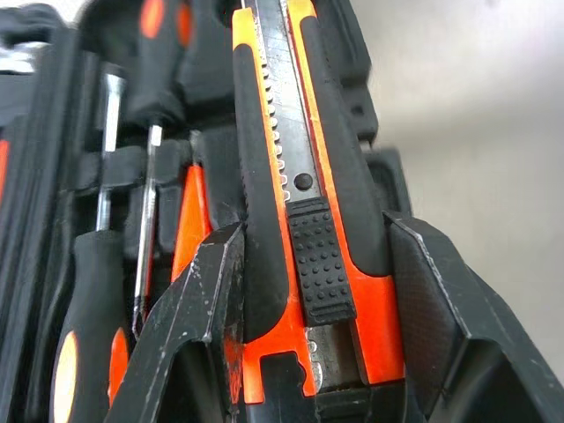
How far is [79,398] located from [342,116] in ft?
0.404

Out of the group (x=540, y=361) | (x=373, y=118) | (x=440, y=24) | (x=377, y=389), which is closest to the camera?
(x=540, y=361)

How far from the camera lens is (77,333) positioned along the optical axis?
0.392ft

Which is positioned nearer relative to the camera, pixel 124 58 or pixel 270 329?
pixel 270 329

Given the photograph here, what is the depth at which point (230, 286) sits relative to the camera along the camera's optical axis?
0.071 meters

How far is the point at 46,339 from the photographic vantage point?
0.121 metres

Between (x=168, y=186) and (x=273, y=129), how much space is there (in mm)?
53

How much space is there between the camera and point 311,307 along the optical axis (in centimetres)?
8.5

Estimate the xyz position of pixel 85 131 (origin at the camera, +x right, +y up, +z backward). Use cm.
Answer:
(-9.1, 3.7, -16.2)

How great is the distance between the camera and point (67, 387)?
0.371 ft

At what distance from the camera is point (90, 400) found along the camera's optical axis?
0.360ft

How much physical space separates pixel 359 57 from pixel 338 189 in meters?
0.067

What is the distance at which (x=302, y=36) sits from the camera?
12.4cm

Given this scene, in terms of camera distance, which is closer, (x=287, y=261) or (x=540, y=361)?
(x=540, y=361)

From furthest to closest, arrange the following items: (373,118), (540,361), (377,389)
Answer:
1. (373,118)
2. (377,389)
3. (540,361)

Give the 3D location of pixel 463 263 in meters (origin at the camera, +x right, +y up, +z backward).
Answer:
(0.036, -0.010, -0.069)

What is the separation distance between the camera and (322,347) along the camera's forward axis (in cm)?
8.7

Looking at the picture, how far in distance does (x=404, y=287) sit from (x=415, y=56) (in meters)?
0.129

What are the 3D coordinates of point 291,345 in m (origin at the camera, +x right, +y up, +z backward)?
(0.003, -0.033, -0.085)

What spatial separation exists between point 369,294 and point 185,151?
9.5 cm

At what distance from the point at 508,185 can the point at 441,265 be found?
8.8 cm

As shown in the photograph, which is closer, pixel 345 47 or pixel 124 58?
pixel 345 47

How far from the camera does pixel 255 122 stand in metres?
0.115
